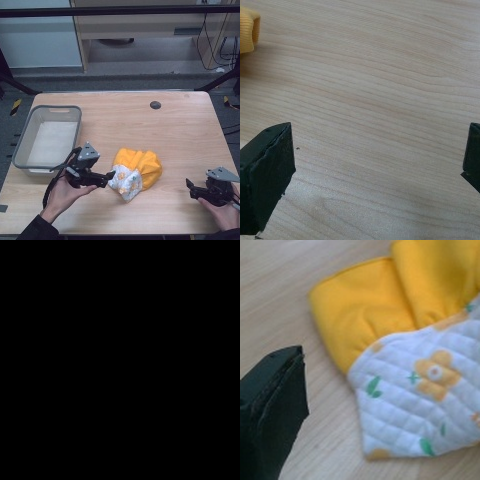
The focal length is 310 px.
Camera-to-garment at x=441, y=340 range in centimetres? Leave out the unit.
18.9
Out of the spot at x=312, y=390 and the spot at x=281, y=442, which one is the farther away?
spot at x=312, y=390
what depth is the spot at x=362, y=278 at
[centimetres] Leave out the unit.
22.9
